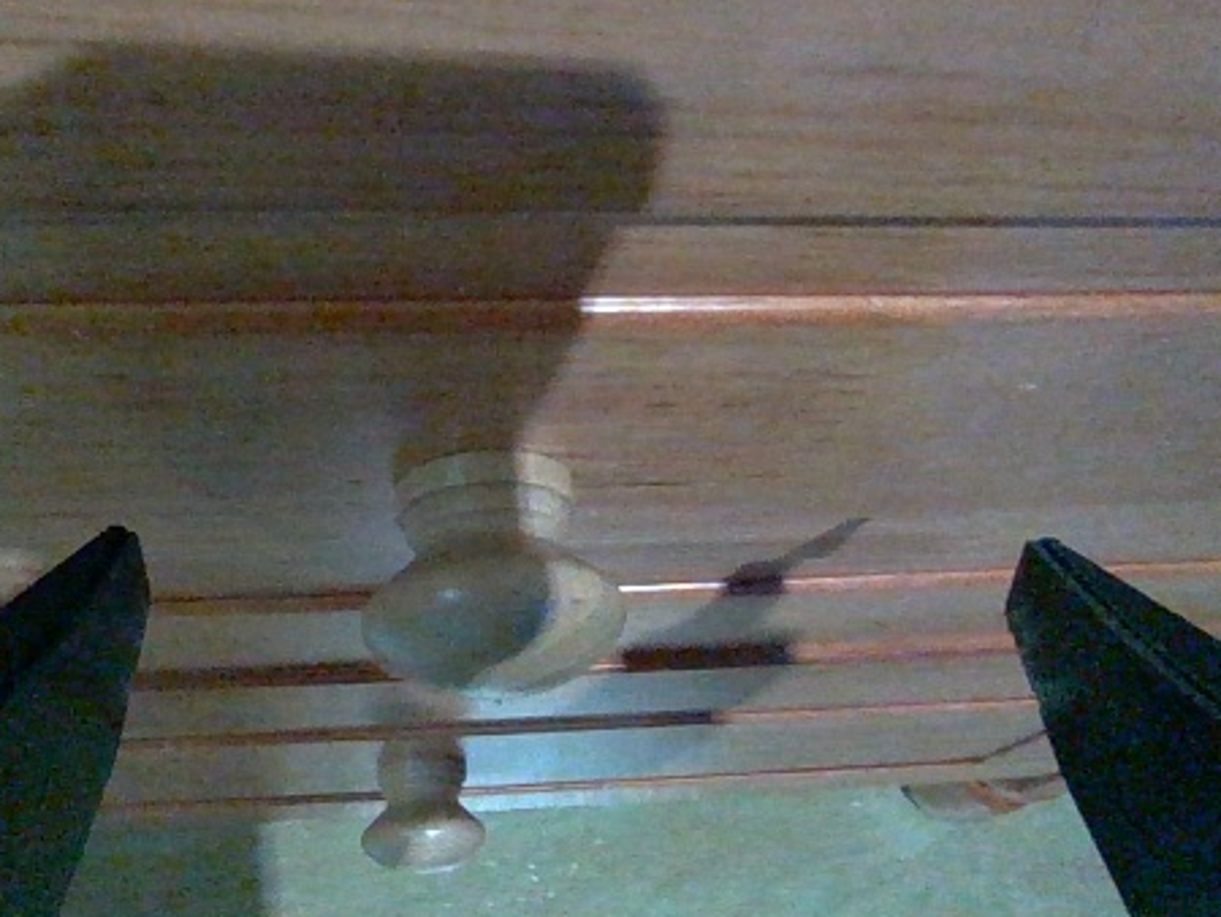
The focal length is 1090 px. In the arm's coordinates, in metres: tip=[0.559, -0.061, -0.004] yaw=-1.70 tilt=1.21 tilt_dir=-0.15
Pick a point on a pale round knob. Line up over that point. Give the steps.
Pale round knob: pixel (421, 834)
Where the gripper would land: (574, 577)
Error right in the image ≈ -0.007 m
Error up in the image ≈ 0.015 m (measured parallel to the ground, though from here the point appears below the landing spot)
Image right, in the arm's axes = (cos(yaw), sin(yaw)) = (cos(-1.70), sin(-1.70)) = (-0.129, -0.992)
Image up, in the arm's axes = (-sin(yaw), cos(yaw)) = (0.992, -0.129)
Move = error right × image right + error up × image up = -0.007 × (-0.129, -0.992) + 0.015 × (0.992, -0.129) = (0.016, 0.005) m
Target = tip + move = (0.559, -0.061) + (0.016, 0.005) = (0.575, -0.056) m
Length of the move = √(0.016² + 0.005²) = 0.017 m
Lined up to begin with (within 0.02 m)? 0.017 < 0.02, so yes
